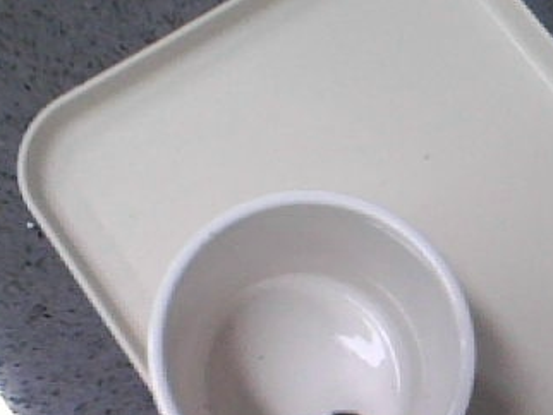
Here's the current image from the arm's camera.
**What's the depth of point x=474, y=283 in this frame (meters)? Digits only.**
0.337

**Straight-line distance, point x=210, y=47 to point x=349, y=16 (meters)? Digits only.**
0.063

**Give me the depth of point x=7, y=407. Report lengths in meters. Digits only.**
0.323

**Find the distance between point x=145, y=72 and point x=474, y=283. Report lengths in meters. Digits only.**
0.162

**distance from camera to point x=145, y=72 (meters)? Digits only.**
0.361

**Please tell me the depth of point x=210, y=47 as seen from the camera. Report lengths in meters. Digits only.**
0.369

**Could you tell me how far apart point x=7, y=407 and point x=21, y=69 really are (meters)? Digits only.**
0.142

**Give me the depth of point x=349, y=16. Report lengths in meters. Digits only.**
0.377

